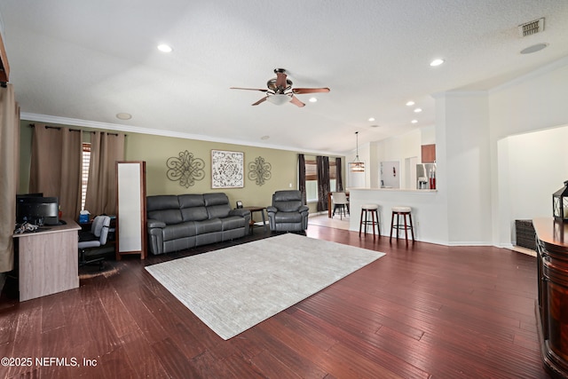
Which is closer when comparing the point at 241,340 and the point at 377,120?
the point at 241,340

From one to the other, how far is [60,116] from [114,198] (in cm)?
165

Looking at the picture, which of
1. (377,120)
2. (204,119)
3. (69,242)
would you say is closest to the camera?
(69,242)

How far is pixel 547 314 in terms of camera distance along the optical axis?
63.1 inches

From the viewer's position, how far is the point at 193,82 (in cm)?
377

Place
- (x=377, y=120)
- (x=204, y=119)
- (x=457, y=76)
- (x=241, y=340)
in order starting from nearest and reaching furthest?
(x=241, y=340), (x=457, y=76), (x=204, y=119), (x=377, y=120)

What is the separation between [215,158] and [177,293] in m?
4.10

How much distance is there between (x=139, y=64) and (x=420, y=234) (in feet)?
19.1

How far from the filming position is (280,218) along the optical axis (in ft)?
19.3

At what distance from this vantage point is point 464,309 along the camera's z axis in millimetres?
2270

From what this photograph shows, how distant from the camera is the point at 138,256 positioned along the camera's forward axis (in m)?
4.21

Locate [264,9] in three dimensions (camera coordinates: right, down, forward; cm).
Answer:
(-18, -170, 218)

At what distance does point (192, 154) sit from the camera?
5805mm

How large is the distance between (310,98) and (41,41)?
379 cm

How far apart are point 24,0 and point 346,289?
429 cm

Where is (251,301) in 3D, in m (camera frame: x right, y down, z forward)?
(-0.35, 1.20, 2.49)

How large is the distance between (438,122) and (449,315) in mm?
3814

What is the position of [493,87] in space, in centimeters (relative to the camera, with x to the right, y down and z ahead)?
(379, -184, 419)

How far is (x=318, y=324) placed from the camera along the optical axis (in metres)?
2.09

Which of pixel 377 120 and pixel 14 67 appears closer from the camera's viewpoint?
pixel 14 67

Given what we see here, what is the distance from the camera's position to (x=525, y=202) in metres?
4.26

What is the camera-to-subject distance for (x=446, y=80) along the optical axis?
3797 millimetres

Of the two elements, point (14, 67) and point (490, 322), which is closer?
point (490, 322)
